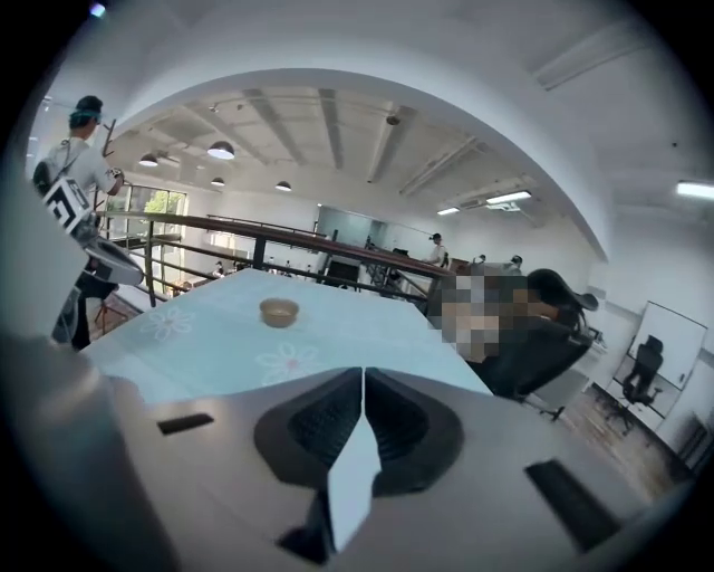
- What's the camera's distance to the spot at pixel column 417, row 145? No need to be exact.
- 316 centimetres
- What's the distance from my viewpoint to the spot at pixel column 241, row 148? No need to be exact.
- 367 centimetres
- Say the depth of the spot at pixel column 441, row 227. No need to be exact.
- 567 centimetres
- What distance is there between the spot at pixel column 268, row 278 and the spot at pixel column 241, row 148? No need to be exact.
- 606 centimetres
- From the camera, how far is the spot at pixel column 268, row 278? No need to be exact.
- 78 centimetres
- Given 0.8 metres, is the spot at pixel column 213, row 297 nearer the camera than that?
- Yep
